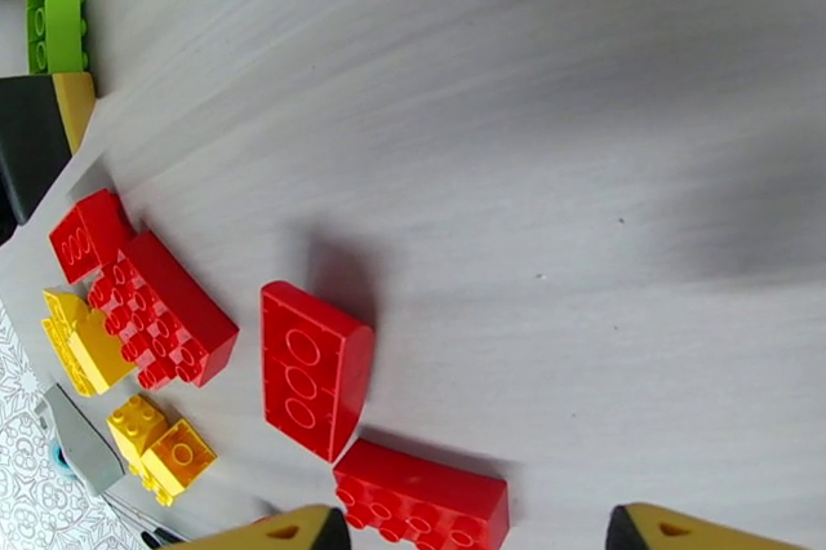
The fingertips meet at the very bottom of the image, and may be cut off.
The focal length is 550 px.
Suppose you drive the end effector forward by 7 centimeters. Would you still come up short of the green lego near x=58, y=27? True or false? True
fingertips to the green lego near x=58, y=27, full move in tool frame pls Move 17.5 centimeters to the left, 10.3 centimeters up and 11.6 centimeters forward.
